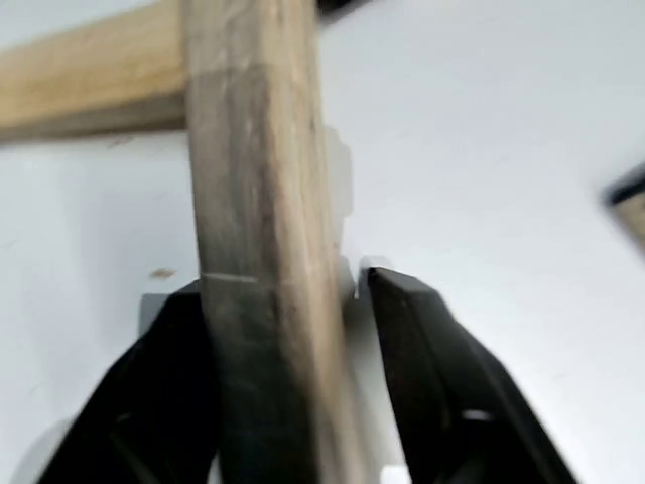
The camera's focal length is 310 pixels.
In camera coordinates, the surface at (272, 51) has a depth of 60 millimetres.
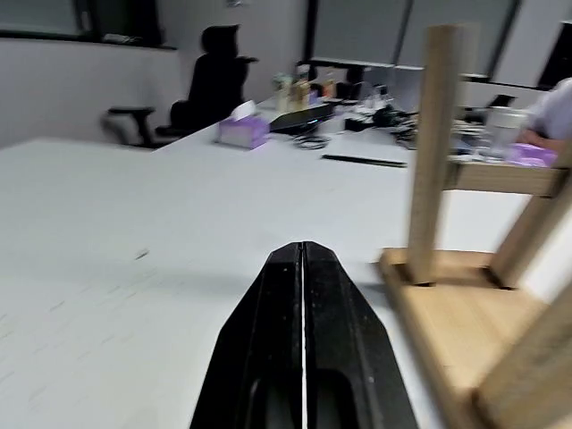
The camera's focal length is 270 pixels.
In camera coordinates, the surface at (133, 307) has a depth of 247 millimetres.
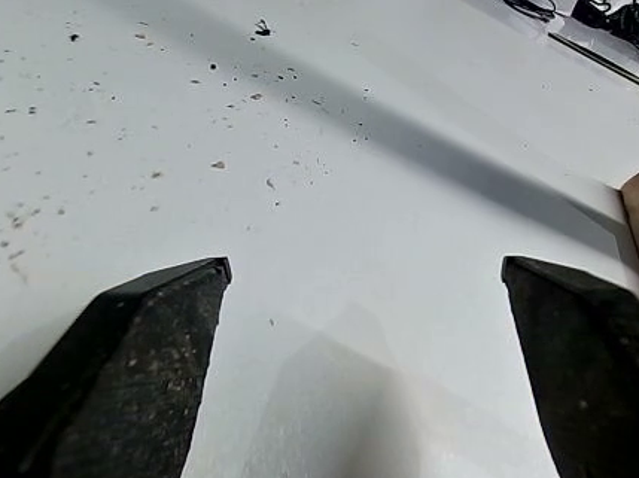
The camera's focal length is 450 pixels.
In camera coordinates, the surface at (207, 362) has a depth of 94 millimetres.
